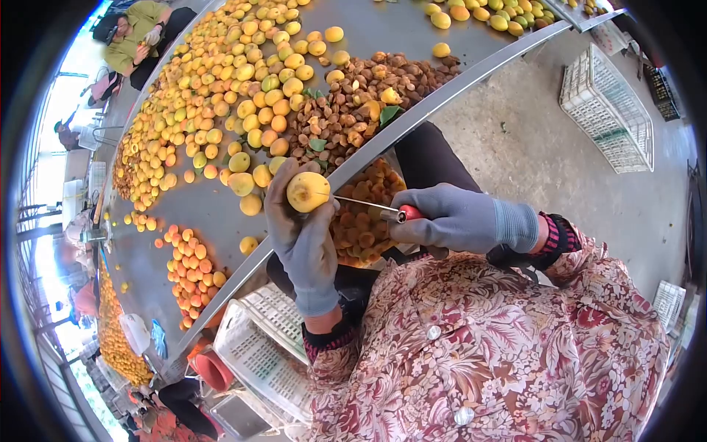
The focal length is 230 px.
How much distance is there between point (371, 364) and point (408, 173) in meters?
0.329

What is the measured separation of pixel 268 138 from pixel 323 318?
1.165 ft

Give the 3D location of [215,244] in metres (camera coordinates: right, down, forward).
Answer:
(-0.379, 0.025, 0.499)

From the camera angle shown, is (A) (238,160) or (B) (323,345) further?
(A) (238,160)

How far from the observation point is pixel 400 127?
0.323m

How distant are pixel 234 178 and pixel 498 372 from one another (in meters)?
0.501

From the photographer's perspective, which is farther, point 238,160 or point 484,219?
point 238,160

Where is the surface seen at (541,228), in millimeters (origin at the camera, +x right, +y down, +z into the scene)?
(173, -6, 168)

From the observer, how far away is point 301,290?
236 mm

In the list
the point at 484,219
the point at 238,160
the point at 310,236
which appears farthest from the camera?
the point at 238,160

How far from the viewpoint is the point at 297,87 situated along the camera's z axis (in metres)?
0.372

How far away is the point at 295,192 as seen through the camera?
203mm

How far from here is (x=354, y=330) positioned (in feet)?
0.988

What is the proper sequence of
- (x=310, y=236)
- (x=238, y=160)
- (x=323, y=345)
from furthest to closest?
(x=238, y=160), (x=323, y=345), (x=310, y=236)

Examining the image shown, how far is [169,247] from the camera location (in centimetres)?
55.7

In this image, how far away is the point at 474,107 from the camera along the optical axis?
2.212 feet

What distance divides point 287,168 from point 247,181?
231 millimetres

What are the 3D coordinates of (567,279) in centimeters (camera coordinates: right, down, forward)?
(24.0, 5.2, 18.0)

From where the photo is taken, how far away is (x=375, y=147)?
1.094ft

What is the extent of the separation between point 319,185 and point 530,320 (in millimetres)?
222

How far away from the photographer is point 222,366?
74.3cm

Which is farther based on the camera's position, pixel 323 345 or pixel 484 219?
pixel 323 345

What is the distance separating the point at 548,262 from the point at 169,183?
2.775 feet
